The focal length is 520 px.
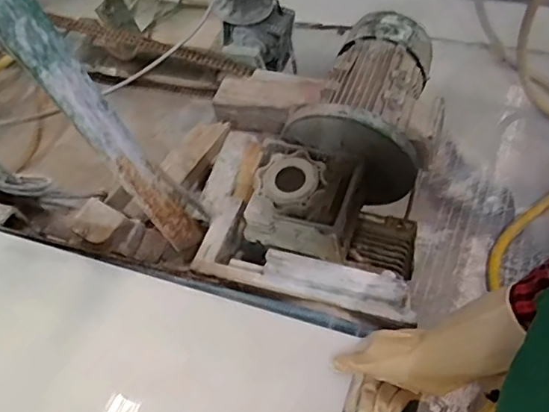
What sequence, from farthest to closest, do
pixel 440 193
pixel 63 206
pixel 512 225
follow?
pixel 440 193
pixel 512 225
pixel 63 206

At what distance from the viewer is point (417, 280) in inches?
58.67

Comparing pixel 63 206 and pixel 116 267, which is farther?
pixel 63 206

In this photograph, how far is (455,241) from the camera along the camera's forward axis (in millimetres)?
1467

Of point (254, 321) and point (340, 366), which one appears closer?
point (340, 366)

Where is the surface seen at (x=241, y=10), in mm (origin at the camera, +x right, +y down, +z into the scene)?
(-95, -576, 1519)

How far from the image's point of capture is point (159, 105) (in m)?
1.828

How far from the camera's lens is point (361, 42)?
75.5cm

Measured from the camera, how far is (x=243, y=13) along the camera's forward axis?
5.009 feet

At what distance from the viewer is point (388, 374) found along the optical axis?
1.739ft

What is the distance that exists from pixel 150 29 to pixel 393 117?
1847mm

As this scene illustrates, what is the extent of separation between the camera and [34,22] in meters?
0.476

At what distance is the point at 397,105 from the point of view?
695 millimetres

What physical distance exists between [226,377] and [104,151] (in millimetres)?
295

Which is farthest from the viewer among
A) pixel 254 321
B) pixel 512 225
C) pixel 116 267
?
pixel 512 225

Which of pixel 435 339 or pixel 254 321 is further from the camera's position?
pixel 254 321

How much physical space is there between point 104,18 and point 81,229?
45.92 inches

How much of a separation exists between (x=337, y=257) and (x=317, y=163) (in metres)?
0.127

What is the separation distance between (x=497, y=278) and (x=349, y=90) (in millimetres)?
919

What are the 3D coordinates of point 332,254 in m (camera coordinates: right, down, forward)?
(0.077, 0.063, 0.670)

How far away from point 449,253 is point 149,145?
3.807ft

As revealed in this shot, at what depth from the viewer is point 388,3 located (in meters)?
2.278

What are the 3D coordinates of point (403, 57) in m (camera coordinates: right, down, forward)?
(0.187, -0.215, 0.729)
